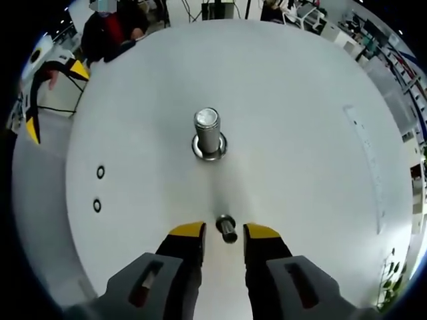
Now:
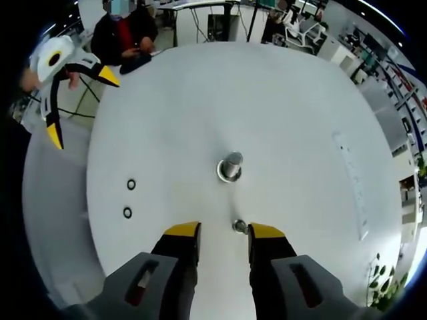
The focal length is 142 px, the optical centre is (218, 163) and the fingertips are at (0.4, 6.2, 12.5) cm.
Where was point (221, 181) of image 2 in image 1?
[200, 160]
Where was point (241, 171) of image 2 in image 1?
[227, 147]
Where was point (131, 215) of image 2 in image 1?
[100, 209]
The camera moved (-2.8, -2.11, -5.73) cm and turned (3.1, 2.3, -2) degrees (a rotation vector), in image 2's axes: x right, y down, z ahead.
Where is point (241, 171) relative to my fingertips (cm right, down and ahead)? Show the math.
Same point in image 1: (227, 147)
Lens distortion: small
Without the rotation = (227, 147) rotated by (-3.1, -2.3, 2) degrees = (222, 155)
Disparity in x = 222 - 241 = -19 px
Pixels from centre = 222 - 218 = 4 px
Depth = (focal length · move right - pixels from centre · move ahead) / disparity = (142 · (-2.8) - 4 · (-5.73)) / (-19) = (-397.6 - (-22.92)) / (-19) = -374.68 / (-19) = 19.7 cm
Right of the camera = (x - centre x) · depth / focal length = (241 - 218) · 19.7 / 142 = 3.2 cm
Down from the camera = (y - centre y) · depth / focal length = (171 - 163) · 19.7 / 142 = 1.1 cm
Offset = (right, down, depth) - fingertips = (3.2, 1.1, 19.7) - (0.4, 6.2, 12.5) = (2.8, -5.1, 7.2) cm
Between the fingers? no
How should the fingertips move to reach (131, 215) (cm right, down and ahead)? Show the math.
Same point in image 1: (100, 209)
Lens distortion: too large to triangulate
Depth by eye ≈ 18.4 cm
Right of the camera ≈ -13.9 cm
Down from the camera ≈ 8.4 cm
Offset = (right, down, depth) - fingertips = (-13.9, 8.4, 18.4) - (0.4, 6.2, 12.5) = (-14.3, 2.2, 5.9) cm
Between the fingers? no
